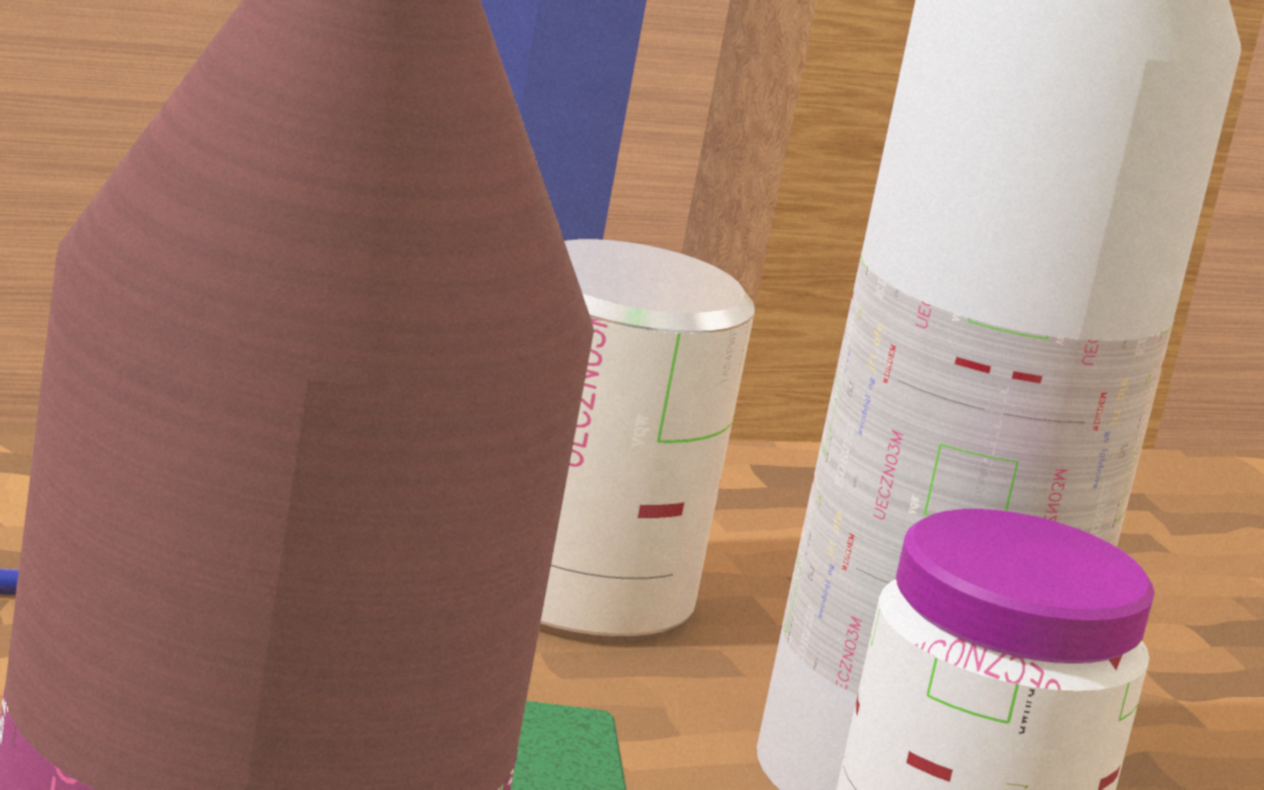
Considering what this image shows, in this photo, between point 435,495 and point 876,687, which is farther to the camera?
point 876,687

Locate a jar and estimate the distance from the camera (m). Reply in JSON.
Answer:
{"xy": [1000, 660], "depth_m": 0.756}

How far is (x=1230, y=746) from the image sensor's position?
0.962 metres

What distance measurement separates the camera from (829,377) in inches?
97.09

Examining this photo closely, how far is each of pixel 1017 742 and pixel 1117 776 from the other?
4.2 cm

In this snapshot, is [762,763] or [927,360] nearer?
[927,360]

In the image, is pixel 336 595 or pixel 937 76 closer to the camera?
pixel 336 595

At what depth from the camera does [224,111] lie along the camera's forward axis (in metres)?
0.468

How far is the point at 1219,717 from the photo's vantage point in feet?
3.221

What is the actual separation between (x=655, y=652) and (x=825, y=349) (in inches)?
59.60

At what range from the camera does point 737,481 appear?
3.620 feet

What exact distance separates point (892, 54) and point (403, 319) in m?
1.943

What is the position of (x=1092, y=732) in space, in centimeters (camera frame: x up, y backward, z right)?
(-8.4, -76.4, 11.5)

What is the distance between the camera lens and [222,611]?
0.470 meters

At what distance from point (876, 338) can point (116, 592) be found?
0.388m

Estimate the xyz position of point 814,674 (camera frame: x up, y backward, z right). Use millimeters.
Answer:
(-79, -862, 51)

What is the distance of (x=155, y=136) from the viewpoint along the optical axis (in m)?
0.478

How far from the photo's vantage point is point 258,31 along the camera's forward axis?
18.49 inches
